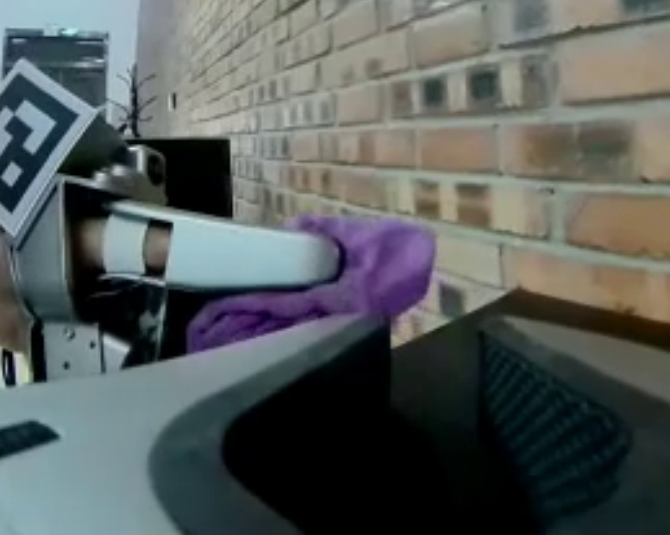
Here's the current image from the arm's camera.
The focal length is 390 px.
Depth of pixel (99, 130) from the viewer?
Answer:
0.169 meters
Depth of pixel (601, 376) from the viewer?
Answer:
0.073 meters
Depth of pixel (629, 166) from the viewer?
Answer:
0.236 meters
Depth of pixel (102, 275) from the viewer?
Answer:
0.178 meters
